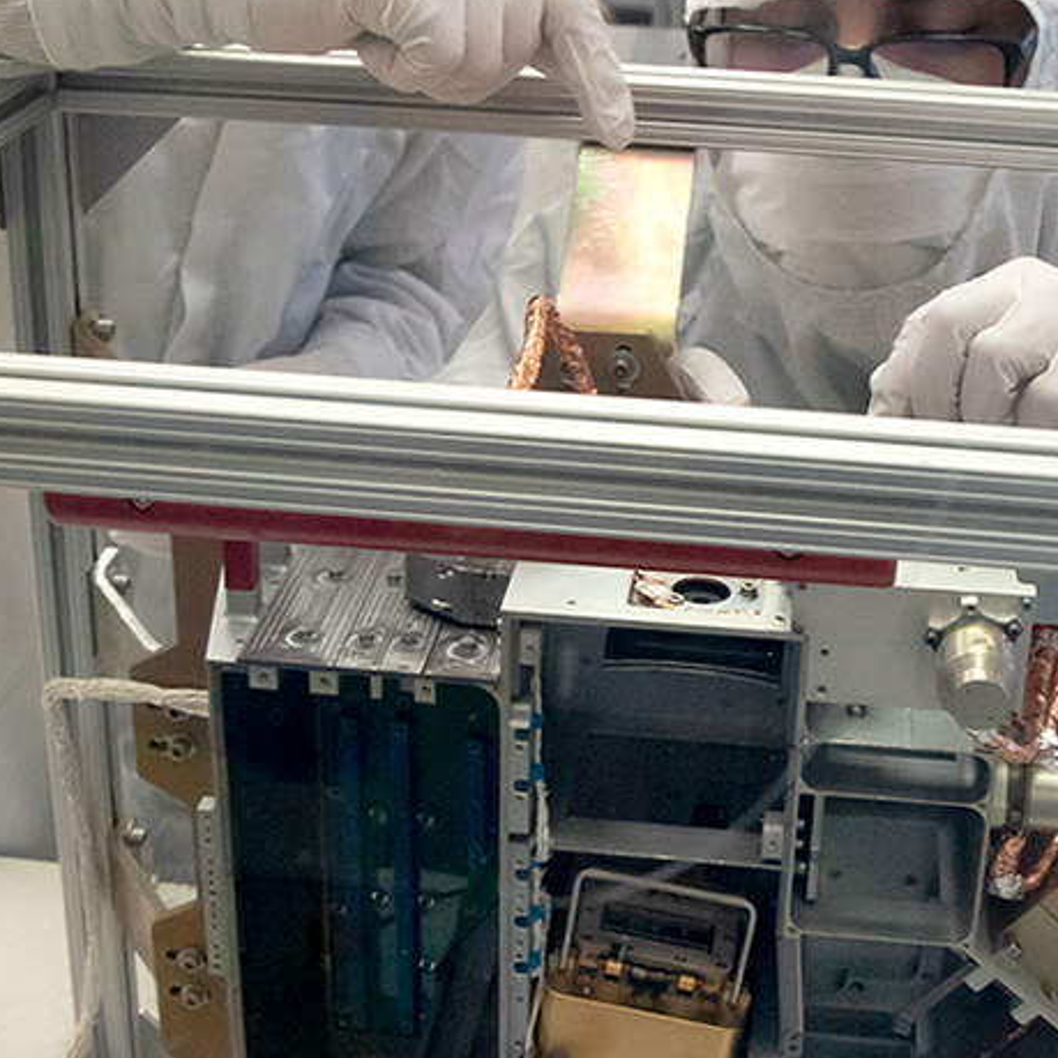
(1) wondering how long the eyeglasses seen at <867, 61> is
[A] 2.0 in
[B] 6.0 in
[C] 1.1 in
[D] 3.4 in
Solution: B
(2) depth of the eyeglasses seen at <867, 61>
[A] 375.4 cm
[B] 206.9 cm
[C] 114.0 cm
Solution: C
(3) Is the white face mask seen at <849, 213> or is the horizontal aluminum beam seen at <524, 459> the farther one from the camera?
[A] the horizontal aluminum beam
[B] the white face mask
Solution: B
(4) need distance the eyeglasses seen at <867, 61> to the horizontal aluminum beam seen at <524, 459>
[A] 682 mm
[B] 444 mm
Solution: B
